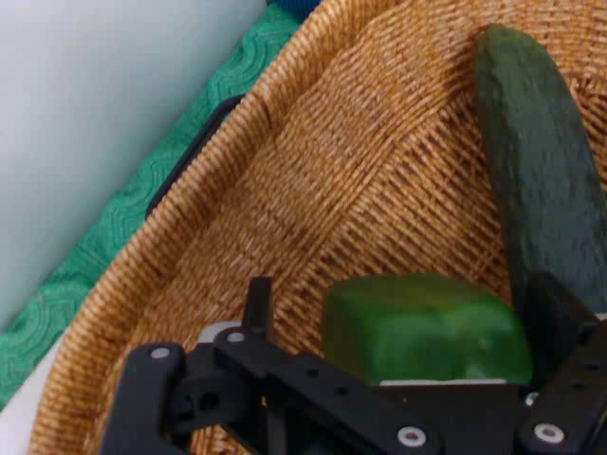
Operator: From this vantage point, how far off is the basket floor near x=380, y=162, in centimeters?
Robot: 26.1 centimeters
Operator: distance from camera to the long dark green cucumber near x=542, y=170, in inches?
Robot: 8.3 inches
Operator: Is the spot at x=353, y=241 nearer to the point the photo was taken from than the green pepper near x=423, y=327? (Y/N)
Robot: N
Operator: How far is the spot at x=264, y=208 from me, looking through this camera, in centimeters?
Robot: 23.9 centimeters
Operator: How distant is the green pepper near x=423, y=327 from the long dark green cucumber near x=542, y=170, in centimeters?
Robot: 8.7 centimeters
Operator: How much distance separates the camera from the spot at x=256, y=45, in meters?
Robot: 0.530 meters
